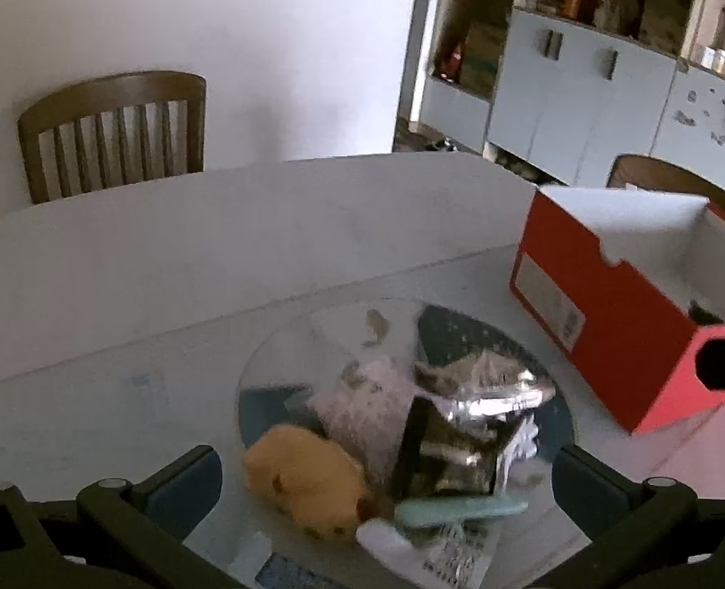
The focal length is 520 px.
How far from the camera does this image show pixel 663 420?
36.5 centimetres

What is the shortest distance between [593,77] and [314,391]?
2.376 meters

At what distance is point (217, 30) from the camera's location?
113.1cm

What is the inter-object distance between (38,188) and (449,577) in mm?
1126

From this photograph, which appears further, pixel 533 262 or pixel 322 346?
pixel 533 262

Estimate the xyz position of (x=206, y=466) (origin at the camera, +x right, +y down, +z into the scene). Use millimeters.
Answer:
(-42, 45, 128)

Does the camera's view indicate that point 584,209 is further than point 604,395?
Yes

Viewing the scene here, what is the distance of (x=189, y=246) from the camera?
0.518 meters

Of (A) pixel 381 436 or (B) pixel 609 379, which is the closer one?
(A) pixel 381 436

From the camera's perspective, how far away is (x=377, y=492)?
0.270 meters

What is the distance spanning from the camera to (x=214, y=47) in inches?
45.42

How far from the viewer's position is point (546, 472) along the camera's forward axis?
1.080 ft

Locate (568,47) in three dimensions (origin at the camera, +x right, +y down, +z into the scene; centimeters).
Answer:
(99.3, -123.7, 222.0)

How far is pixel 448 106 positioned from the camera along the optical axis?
3099 mm

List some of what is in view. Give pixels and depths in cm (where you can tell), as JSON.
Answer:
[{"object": "white table", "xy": [117, 280], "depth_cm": 45.7}, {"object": "round clear-glass plate", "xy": [283, 350]}]

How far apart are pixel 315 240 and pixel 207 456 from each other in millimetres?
435

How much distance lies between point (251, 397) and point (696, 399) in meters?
0.361

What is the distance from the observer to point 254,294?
0.462 metres
